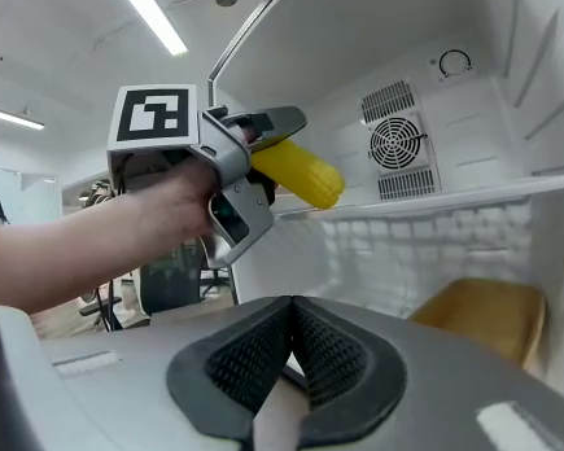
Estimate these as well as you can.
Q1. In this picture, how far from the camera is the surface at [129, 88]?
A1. Roughly 10.9 cm.

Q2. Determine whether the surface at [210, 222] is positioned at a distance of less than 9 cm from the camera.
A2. no

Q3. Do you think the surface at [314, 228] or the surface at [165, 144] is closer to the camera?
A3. The nearer one is the surface at [165, 144].

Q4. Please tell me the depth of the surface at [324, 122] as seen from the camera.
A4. I'd say 35.7 cm.

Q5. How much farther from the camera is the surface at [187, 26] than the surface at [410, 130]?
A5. About 114.0 cm further away.

